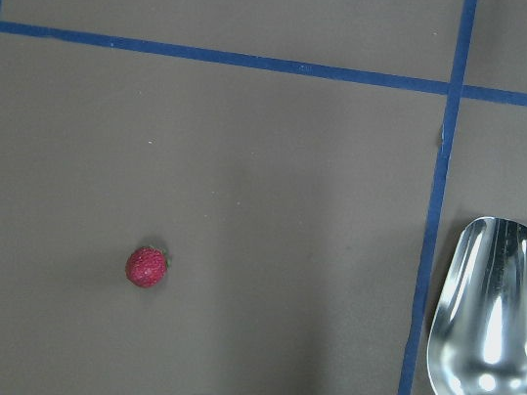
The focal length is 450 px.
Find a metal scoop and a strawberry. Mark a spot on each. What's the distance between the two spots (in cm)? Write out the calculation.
Metal scoop: at (499, 338), depth ≈ 33.5 cm
Strawberry: at (147, 265), depth ≈ 35.9 cm
Offset across the image ≈ 27.4 cm
Depth offset = 35.9 − 33.5 = 2.4 cm
Straight-line distance = √(offset across the image² + depth offset²) = √(27.4² + 2.4²) = 27.5 cm
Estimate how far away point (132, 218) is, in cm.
38.3
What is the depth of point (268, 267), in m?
0.37
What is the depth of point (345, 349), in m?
0.36
